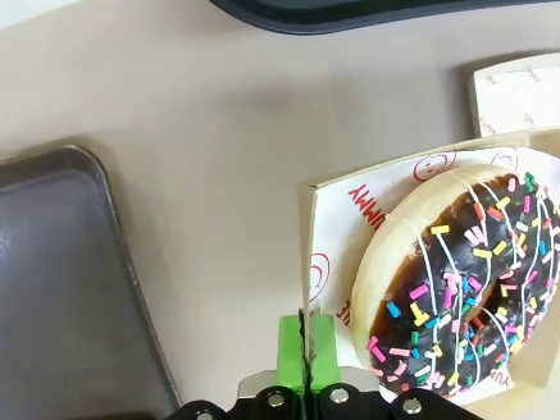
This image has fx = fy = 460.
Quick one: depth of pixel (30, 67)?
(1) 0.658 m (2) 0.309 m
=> 2
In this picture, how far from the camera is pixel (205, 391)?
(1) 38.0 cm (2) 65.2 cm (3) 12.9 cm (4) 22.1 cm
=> 1
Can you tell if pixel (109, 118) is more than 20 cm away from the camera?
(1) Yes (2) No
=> 1
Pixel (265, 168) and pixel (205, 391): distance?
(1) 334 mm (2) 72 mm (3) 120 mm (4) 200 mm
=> 4
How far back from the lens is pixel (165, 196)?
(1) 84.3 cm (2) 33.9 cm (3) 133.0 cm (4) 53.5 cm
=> 2
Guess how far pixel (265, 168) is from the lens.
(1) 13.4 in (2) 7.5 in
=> 1
